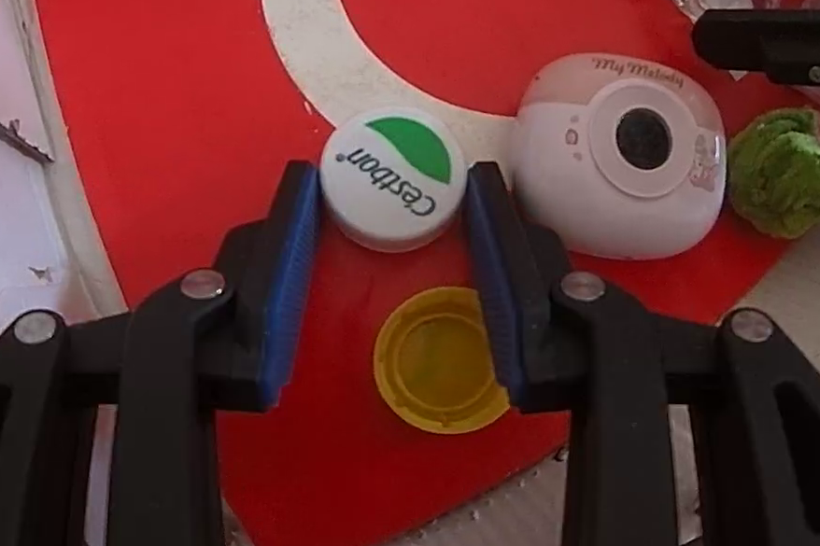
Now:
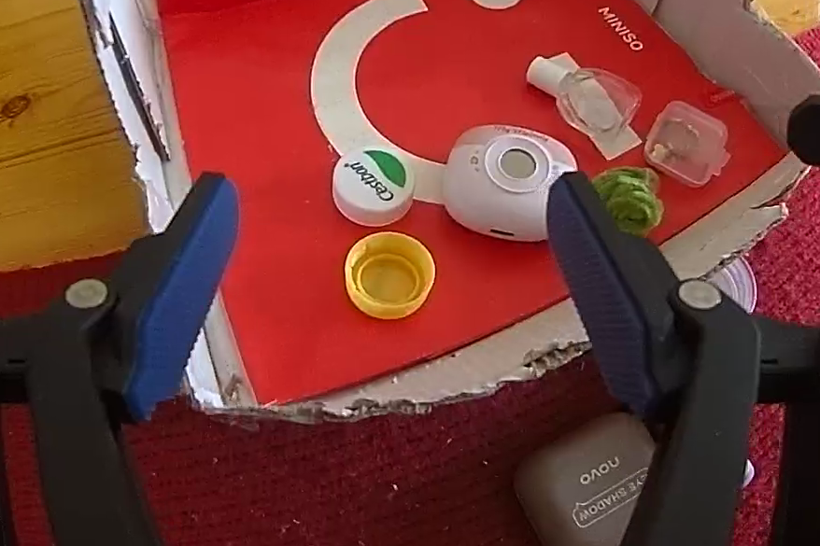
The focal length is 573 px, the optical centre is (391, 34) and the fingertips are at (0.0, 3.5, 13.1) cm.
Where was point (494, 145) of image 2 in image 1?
[598, 103]
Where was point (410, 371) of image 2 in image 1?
[499, 502]
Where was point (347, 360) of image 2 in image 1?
[397, 499]
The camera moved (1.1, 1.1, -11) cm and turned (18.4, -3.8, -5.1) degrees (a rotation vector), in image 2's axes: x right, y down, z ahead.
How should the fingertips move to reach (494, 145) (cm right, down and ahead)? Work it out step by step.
In image 1: (598, 103)
Lens distortion: small
Corrected for the turn = (598, 103) rotated by (-18.4, 3.8, 5.1) degrees = (650, 333)
Parallax in y = 333 - 145 = 188 px
Pixels from centre = 333 - 34 = 299 px
Depth = (focal length * move down - pixels from centre * move ahead) / parallax = (573 * 1.1 - 299 * (-11)) / 188 = (630.3 - (-3289)) / 188 = 3919.3 / 188 = 20.8 cm
Right of the camera = (x - centre x) * depth / focal length = (494 - 391) * 20.8 / 573 = 3.7 cm
Down from the camera = (y - centre y) * depth / focal length = (145 - 34) * 20.8 / 573 = 4.0 cm
Offset = (right, down, depth) - fingertips = (3.7, 4.0, 20.8) - (0.0, 3.5, 13.1) = (3.7, 0.5, 7.7) cm
Would closing now pinch that exact spot? no
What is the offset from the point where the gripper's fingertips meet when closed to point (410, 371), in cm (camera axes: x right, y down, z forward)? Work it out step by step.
In image 1: (499, 502)
Lens distortion: too large to triangulate
Depth: about 16.6 cm
Right of the camera: about 0.6 cm
Down from the camera: about 11.1 cm
Offset = (right, down, depth) - fingertips = (0.6, 11.1, 16.6) - (0.0, 3.5, 13.1) = (0.6, 7.6, 3.5) cm
Would closing now pinch that exact spot? no
